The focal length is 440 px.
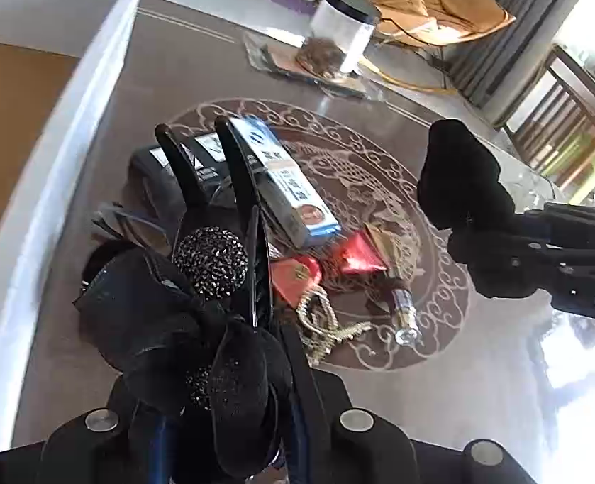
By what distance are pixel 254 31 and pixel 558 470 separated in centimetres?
70.9

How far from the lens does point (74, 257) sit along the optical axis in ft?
0.894

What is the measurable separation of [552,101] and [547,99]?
0.043 metres

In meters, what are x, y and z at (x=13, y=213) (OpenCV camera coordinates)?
(-0.130, -0.013, 0.170)

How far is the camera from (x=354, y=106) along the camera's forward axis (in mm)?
596

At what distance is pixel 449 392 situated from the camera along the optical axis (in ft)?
1.167

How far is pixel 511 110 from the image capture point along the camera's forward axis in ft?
7.881

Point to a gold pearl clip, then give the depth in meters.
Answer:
[327,331], 0.302 meters

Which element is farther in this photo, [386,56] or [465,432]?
[386,56]

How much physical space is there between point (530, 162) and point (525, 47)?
0.708 m

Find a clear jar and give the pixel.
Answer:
(348, 26)

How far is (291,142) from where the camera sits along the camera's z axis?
18.44 inches

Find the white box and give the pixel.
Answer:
(64, 189)

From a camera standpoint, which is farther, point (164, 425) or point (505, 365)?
point (505, 365)

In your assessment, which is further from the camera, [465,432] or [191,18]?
[191,18]

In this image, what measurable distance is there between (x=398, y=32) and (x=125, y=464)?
7.010 ft

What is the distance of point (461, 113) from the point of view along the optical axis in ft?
7.735

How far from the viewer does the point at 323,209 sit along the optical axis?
379mm

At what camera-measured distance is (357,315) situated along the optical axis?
0.353 meters

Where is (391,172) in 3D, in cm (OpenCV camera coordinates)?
(11.8, -8.4, 52.6)
